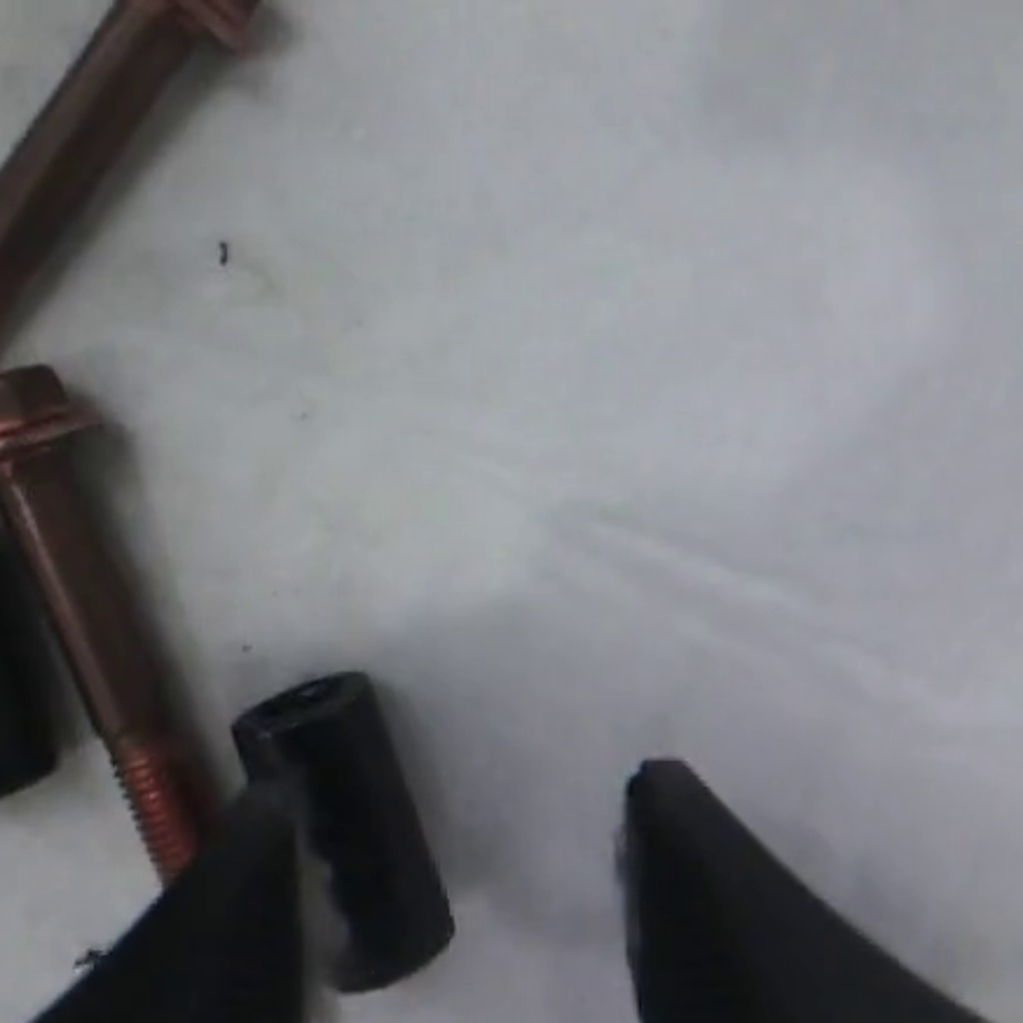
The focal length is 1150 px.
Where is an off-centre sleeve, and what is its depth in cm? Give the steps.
Pixel: (347, 832)
Opposite edges: (293, 686), (402, 980)
Apparent span = √((402 - 293)² + (980 - 686)²) = 314 px
Physical span ≈ 3.6 cm
Distance = focal length · physical span / apparent span = 1150 · 3.6 / 314 = 13.2 cm
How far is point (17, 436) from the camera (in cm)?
12.5
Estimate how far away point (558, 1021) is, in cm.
14.7
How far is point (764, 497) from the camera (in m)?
0.14
